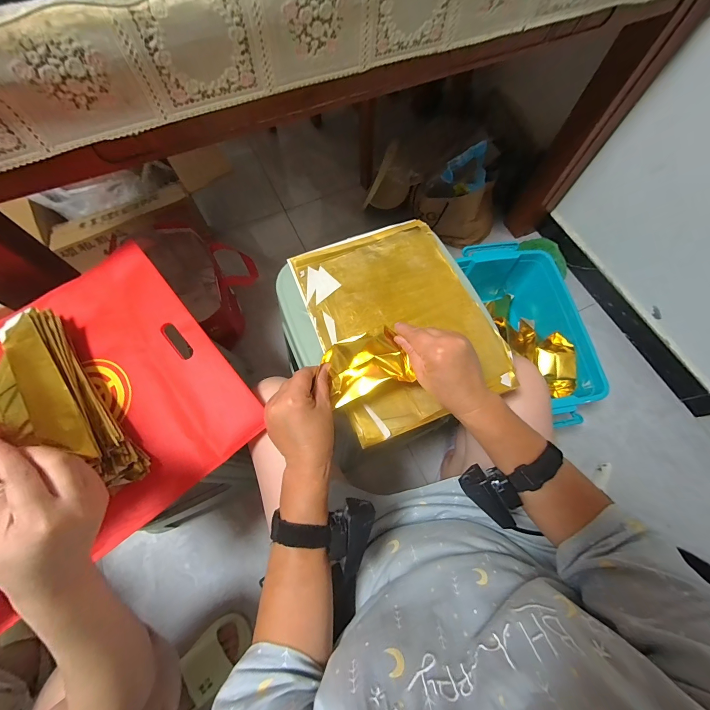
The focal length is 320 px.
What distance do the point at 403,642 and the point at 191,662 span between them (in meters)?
0.683

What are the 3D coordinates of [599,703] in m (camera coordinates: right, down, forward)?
(0.147, 0.210, 0.191)

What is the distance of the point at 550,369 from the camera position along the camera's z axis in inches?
33.12

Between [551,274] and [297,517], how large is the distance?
2.956 feet

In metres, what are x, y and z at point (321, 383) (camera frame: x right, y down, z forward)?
(-0.039, 0.033, 0.367)

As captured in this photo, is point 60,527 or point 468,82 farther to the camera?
point 468,82

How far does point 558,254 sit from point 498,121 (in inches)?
20.55

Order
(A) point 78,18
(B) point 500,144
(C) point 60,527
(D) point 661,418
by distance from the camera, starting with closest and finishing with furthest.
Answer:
(C) point 60,527
(A) point 78,18
(D) point 661,418
(B) point 500,144

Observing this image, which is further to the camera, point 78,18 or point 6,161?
point 6,161

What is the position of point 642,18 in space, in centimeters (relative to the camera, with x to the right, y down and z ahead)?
(57.7, -67.6, 63.8)

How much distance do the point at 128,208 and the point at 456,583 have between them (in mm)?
1210

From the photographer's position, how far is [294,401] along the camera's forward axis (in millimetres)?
324

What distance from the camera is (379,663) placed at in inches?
9.27

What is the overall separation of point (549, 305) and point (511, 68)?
755 millimetres

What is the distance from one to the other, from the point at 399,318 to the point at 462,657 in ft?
1.220

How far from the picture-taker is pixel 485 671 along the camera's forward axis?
0.719 ft

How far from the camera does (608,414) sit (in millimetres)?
931

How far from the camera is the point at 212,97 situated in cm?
36.9

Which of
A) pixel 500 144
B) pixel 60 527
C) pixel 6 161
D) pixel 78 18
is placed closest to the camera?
pixel 60 527

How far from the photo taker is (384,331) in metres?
0.385

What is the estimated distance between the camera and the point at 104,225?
91.0cm

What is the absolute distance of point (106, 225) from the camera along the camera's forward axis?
0.909 m
